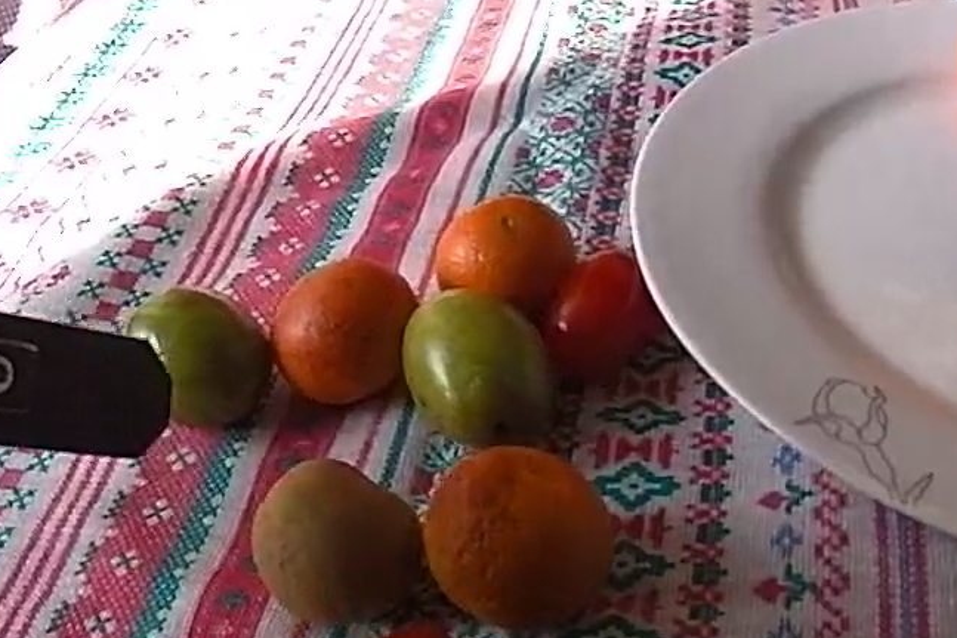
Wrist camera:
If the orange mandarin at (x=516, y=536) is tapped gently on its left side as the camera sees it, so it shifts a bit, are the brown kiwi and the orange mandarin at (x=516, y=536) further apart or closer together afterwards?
further apart
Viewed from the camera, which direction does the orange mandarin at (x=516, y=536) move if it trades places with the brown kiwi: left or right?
left
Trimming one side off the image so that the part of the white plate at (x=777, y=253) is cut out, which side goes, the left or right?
right
